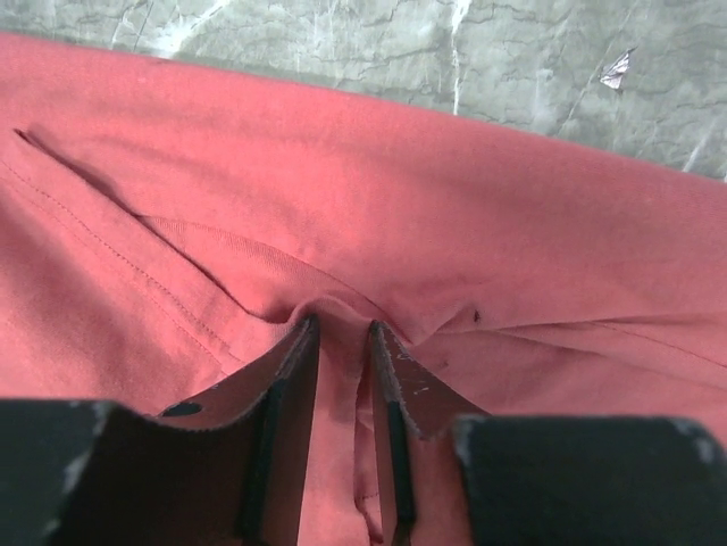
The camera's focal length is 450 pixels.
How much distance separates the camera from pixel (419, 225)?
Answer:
roughly 15.7 centimetres
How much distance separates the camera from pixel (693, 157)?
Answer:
roughly 15.6 centimetres
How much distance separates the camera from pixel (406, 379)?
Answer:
roughly 9.3 centimetres
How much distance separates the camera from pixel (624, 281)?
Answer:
roughly 15.4 centimetres
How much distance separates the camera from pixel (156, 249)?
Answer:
roughly 15.9 centimetres
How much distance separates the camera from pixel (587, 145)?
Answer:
roughly 15.7 centimetres
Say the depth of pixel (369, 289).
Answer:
roughly 16.0 centimetres
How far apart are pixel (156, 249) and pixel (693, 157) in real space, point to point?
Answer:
roughly 19.4 centimetres
